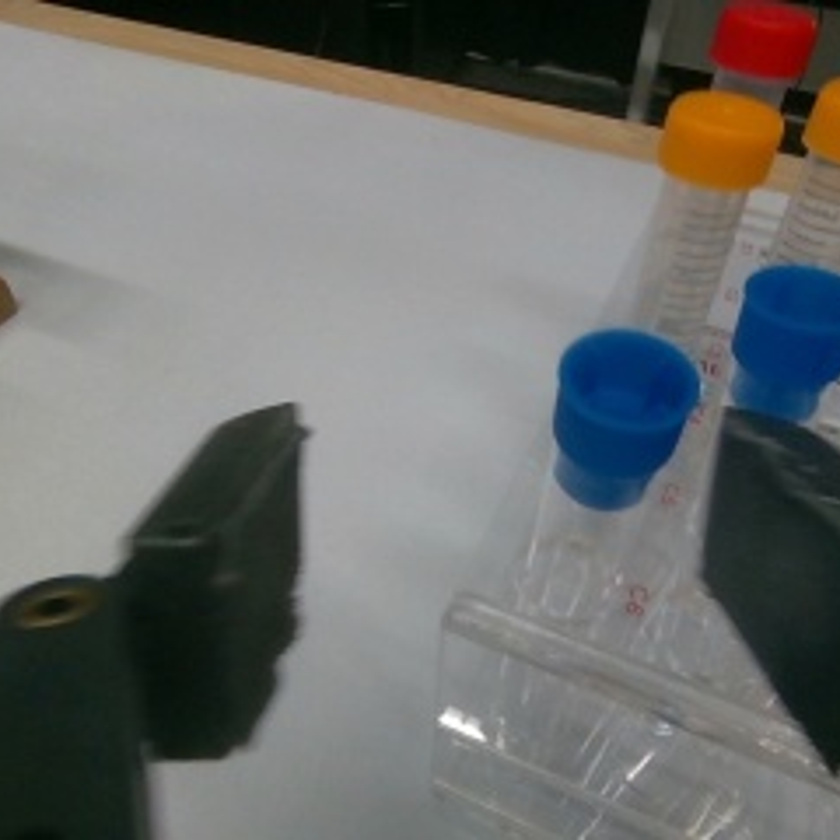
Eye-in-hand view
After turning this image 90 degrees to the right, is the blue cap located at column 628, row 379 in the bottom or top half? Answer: bottom
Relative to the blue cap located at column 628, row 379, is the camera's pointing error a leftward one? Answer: yes
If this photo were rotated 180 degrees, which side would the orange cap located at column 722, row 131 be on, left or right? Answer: left
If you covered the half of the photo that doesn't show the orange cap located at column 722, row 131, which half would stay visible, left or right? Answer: right
